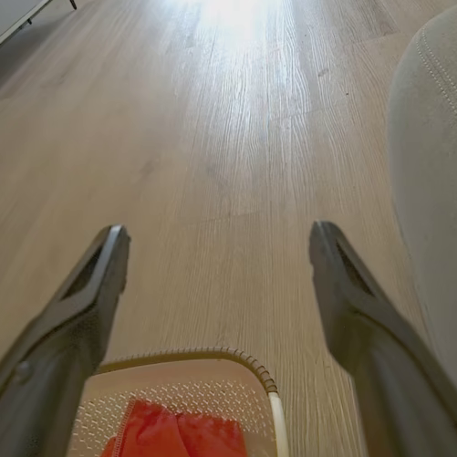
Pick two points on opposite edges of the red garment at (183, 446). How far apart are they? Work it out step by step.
Physical size: about 14.1 cm
Edge pixels: (107, 446), (244, 446)
Size in pixels = 244 - 107 = 137 px
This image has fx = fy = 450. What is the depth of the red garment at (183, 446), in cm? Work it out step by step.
Depth = focal length * physical size / size in pixels = 450 * 14.1 / 137 = 46.3 cm
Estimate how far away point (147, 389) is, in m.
0.453
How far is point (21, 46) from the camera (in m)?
2.226
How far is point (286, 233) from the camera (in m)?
0.744
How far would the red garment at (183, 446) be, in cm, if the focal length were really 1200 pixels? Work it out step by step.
Depth = focal length * physical size / size in pixels = 1200 * 14.1 / 137 = 123.5 cm
